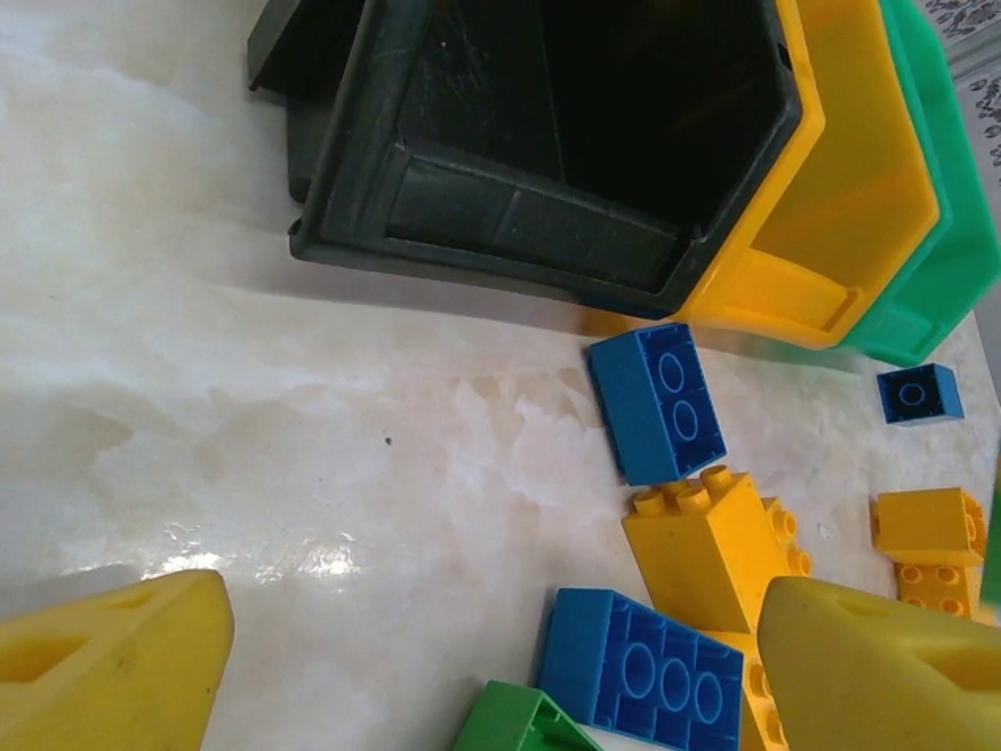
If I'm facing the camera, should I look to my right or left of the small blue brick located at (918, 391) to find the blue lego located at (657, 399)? right
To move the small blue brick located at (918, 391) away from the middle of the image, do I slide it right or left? right
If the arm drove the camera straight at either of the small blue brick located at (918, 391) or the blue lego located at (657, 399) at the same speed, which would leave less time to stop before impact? the blue lego
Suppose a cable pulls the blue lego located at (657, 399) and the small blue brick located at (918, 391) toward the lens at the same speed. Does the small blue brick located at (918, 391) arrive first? no
